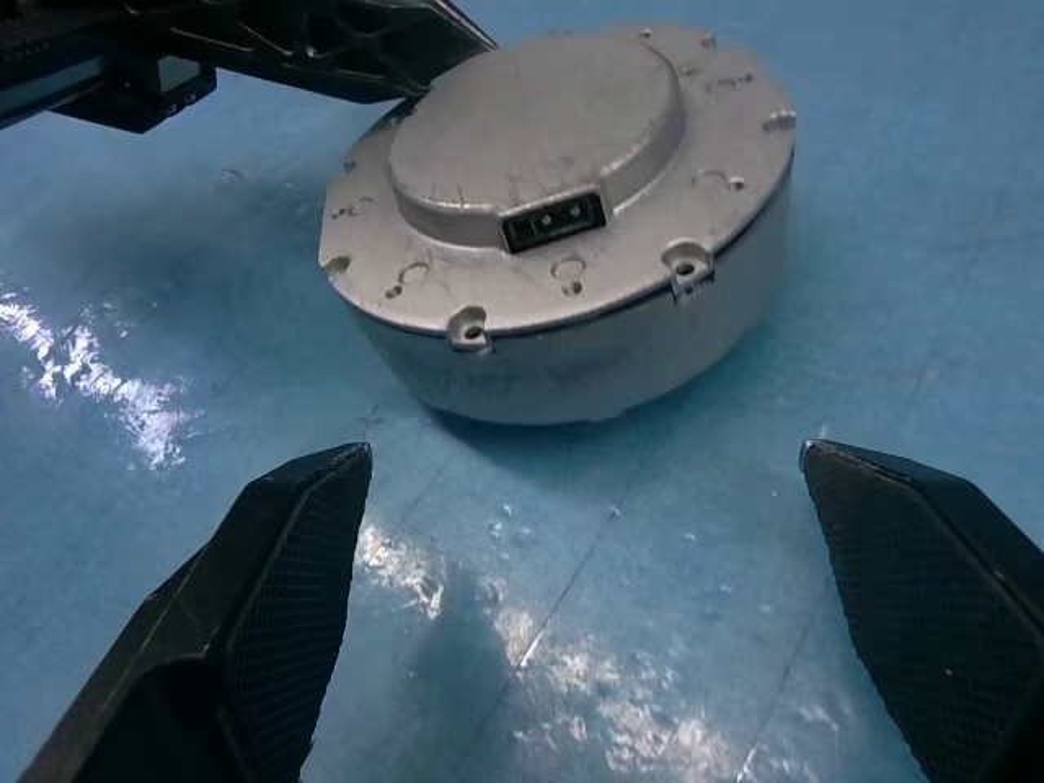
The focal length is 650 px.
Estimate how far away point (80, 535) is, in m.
0.151
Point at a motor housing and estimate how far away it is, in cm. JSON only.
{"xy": [571, 335], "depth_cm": 10.2}
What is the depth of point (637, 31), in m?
0.136
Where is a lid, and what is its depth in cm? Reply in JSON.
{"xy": [539, 137], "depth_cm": 11.5}
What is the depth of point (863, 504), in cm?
8.4
